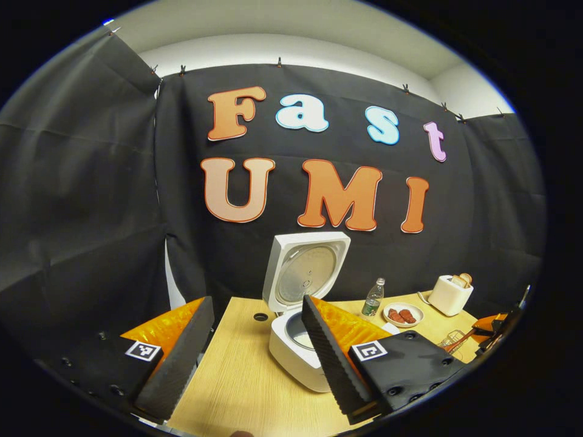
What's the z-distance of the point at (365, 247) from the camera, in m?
It's 0.841 meters away.
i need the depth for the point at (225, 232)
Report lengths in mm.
834 millimeters.
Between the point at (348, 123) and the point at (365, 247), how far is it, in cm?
Estimated: 64.1 centimeters.
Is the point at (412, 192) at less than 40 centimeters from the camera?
No
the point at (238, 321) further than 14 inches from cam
Yes
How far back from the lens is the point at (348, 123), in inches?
30.0 inches from the camera.
